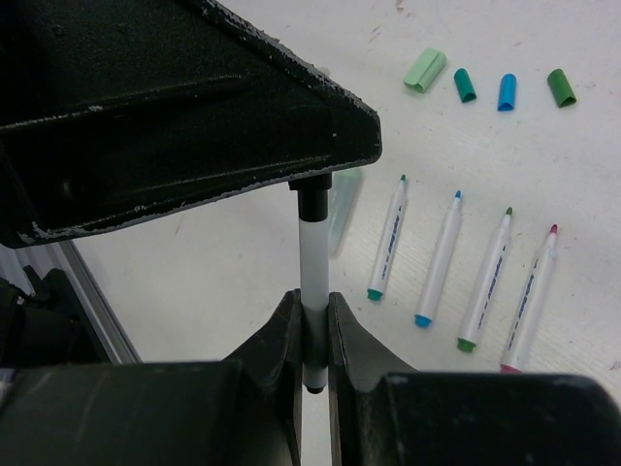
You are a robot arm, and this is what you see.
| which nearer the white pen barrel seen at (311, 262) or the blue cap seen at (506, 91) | white pen barrel |
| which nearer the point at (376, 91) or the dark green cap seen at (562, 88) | dark green cap seen at (562, 88) |
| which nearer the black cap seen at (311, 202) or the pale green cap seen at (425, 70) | black cap |
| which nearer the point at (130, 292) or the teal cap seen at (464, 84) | teal cap seen at (464, 84) |
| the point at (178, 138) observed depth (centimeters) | 8 |
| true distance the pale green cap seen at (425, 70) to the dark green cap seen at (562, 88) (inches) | 4 |
